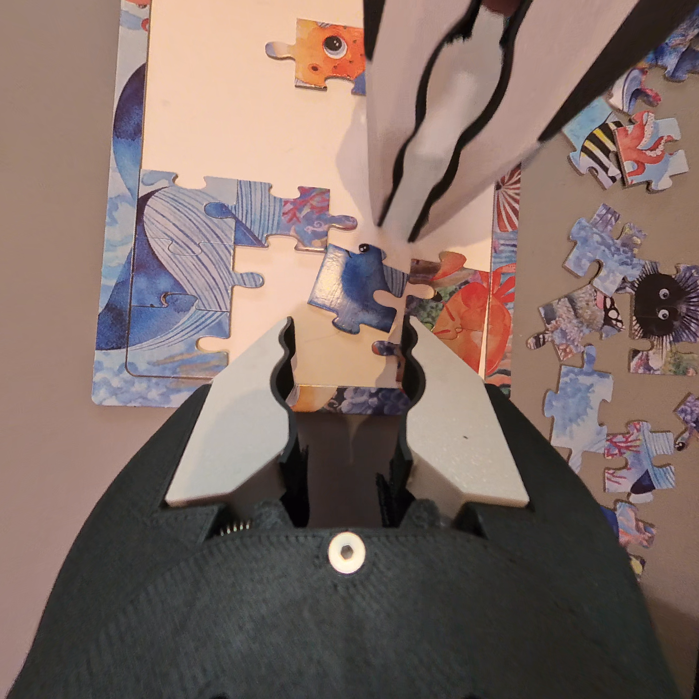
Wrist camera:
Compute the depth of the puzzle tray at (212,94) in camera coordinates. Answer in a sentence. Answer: The distance between the lens and the puzzle tray at (212,94) is 15.0 centimetres.
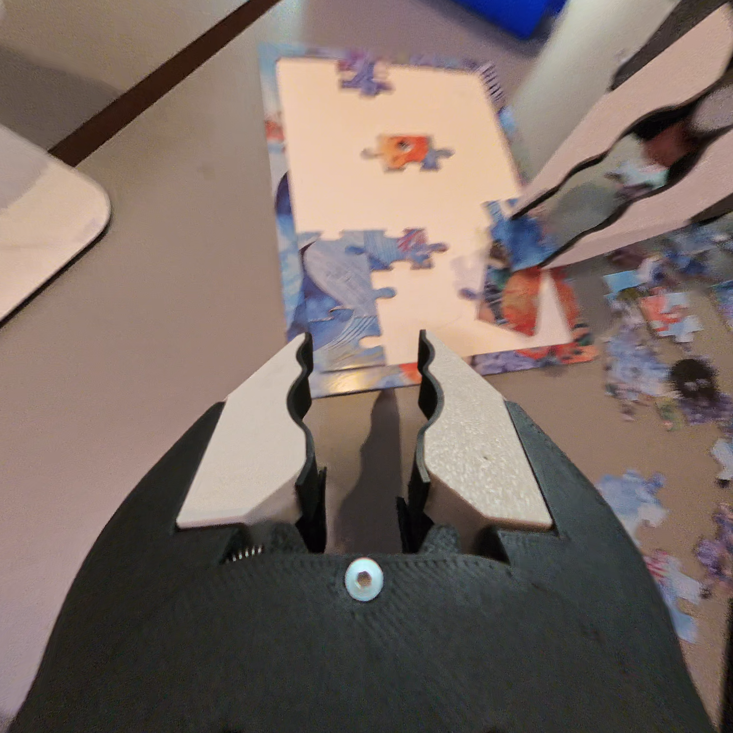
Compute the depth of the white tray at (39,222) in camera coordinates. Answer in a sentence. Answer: The distance between the lens and the white tray at (39,222) is 18.4 centimetres.
